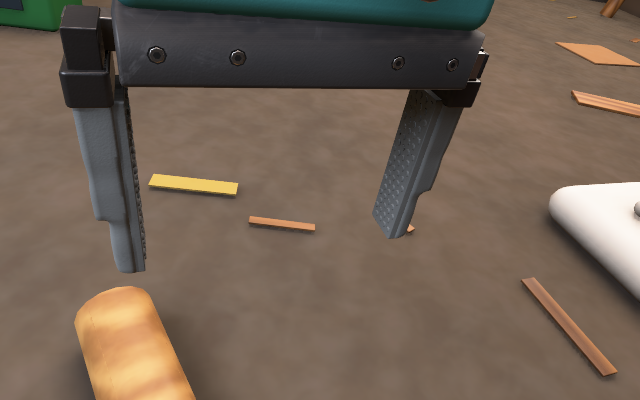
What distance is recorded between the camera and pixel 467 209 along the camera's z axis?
2.372 ft

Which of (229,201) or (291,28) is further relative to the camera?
(229,201)

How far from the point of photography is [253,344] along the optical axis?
45.8cm

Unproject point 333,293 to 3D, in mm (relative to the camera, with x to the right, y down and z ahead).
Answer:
(17, 116, 532)

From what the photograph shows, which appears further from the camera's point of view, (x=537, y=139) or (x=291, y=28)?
(x=537, y=139)

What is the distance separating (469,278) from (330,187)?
0.26m

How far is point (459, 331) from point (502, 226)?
0.25 meters

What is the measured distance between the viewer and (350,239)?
615mm

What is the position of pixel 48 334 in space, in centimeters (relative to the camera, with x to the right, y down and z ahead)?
(-27.2, 13.5, 42.9)

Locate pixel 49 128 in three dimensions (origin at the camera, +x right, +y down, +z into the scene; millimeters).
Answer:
(-445, -118, 707)

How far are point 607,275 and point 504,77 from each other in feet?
2.74

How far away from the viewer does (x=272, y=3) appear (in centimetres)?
11.1

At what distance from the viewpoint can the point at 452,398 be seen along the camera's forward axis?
447 millimetres

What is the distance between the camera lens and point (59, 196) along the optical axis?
1.922 ft

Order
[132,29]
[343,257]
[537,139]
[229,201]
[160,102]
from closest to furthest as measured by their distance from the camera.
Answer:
[132,29] < [343,257] < [229,201] < [160,102] < [537,139]

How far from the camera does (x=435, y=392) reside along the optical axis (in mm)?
449

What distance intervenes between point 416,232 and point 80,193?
48.7 cm

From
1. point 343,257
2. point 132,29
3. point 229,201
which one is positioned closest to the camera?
point 132,29

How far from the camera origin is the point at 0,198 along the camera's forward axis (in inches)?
22.23

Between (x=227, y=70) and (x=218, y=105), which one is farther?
(x=218, y=105)

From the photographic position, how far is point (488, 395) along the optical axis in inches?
17.99

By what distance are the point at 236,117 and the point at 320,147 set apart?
0.18m

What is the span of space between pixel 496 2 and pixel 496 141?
5.625ft
